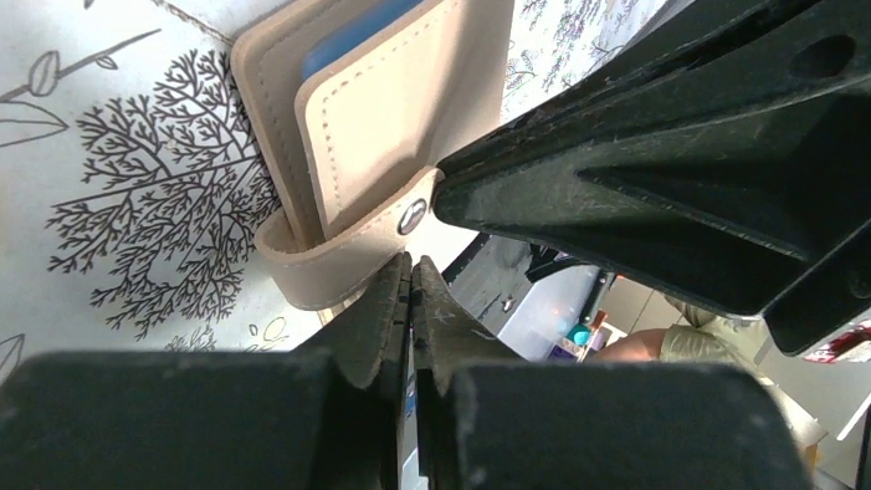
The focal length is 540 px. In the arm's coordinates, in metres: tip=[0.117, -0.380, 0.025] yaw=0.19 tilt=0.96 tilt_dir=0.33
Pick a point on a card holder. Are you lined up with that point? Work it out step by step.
Card holder: at (368, 67)
Going straight down, the gripper lands at: (363, 239)
Gap right in the picture ≈ -0.012 m
Gap up in the picture ≈ 0.068 m
Picture right, in the arm's axes = (cos(yaw), sin(yaw)) = (cos(0.19), sin(0.19)) = (0.982, 0.189)
Picture up, in the arm's axes = (-sin(yaw), cos(yaw)) = (-0.189, 0.982)
Move = gap right × picture right + gap up × picture up = -0.012 × (0.982, 0.189) + 0.068 × (-0.189, 0.982) = (-0.025, 0.065) m
Goal = tip + move = (0.117, -0.380) + (-0.025, 0.065) = (0.092, -0.315) m
Length of the move = √((-0.025)² + 0.065²) = 0.070 m
Lined up (within 0.02 m)? 0.070 ≥ 0.02, so no
